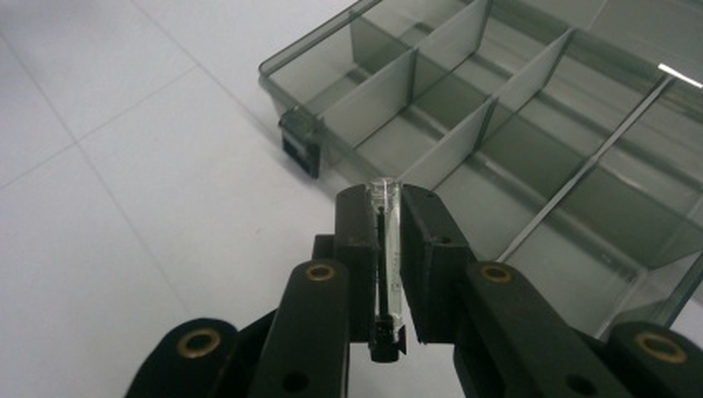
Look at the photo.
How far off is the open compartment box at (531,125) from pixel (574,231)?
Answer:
~2.3in
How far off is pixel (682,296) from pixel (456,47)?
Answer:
~6.3in
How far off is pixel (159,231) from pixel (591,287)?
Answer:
~8.3in
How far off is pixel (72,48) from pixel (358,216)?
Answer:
~11.8in
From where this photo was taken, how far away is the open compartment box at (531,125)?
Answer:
6.0in, roughly.
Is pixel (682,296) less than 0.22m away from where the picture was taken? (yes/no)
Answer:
yes
